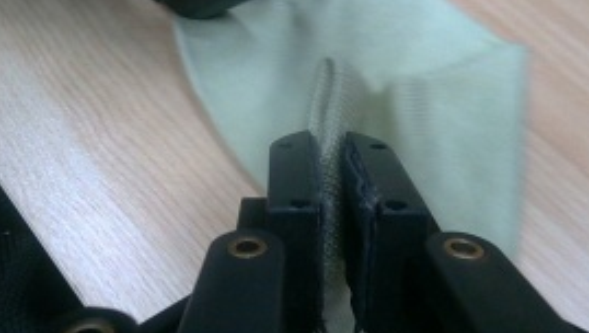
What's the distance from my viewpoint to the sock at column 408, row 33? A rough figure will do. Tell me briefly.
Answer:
0.12 m.
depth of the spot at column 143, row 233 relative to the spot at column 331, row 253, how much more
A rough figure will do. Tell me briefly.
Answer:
0.03 m farther.
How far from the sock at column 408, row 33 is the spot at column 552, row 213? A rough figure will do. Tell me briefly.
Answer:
About 0.06 m, straight-line.
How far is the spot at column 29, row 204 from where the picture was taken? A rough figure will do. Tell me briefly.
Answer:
The camera is 0.12 m from the spot at column 29, row 204.
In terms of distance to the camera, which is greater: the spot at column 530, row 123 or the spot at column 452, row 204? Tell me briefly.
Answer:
That's the spot at column 530, row 123.
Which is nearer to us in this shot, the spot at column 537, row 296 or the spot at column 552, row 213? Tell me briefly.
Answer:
The spot at column 537, row 296 sits closer.
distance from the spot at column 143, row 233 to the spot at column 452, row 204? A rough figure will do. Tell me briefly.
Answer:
It's about 0.08 m.
